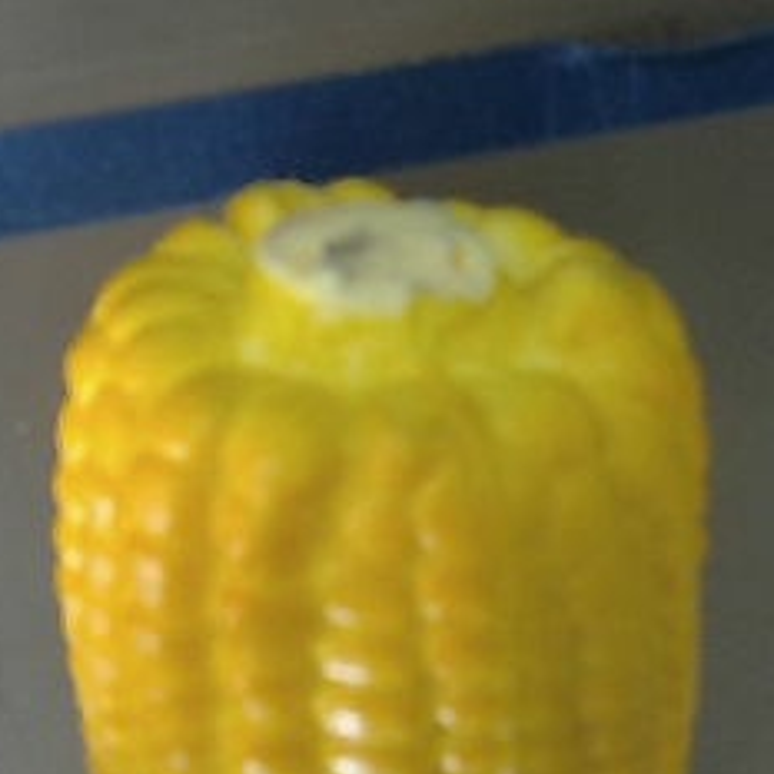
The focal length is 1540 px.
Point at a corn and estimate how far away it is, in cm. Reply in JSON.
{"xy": [380, 483], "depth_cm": 10.1}
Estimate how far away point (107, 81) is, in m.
0.129
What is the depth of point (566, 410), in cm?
10.5
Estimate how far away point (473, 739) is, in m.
0.106
